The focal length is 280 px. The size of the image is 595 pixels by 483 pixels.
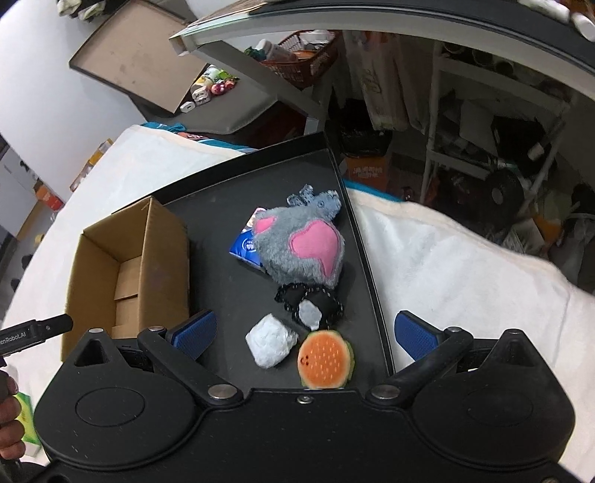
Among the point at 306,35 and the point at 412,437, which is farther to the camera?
the point at 306,35

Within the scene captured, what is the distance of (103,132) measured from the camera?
1.226 meters

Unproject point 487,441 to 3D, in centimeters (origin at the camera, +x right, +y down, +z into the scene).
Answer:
(3.4, 3.7, 3.4)

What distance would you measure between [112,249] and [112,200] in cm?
23.3

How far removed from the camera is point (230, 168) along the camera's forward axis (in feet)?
1.299

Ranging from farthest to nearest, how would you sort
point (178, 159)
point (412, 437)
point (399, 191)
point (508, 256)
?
point (399, 191), point (178, 159), point (508, 256), point (412, 437)

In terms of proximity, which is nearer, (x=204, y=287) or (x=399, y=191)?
(x=204, y=287)

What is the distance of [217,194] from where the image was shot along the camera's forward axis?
1.317 feet

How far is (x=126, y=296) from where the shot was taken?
342 millimetres

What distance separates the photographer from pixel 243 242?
1.050ft

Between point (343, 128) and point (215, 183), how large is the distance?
1.418 feet

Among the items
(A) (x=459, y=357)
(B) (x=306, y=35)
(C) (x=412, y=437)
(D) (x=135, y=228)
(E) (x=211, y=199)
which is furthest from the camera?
(B) (x=306, y=35)

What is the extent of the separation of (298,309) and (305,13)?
300 millimetres

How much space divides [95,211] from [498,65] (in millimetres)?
897

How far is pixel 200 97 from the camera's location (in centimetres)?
67.1

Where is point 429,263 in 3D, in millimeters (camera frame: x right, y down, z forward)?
(128, 18, 267)

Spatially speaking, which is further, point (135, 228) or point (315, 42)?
point (315, 42)

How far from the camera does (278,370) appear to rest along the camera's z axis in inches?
10.26

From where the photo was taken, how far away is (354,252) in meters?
0.304

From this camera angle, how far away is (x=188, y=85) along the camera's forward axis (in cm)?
69.4

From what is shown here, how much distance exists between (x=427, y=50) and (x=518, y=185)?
335 mm

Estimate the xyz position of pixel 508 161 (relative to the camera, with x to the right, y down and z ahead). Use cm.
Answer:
(46.1, -19.3, 48.6)

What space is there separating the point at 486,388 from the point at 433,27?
0.245 meters
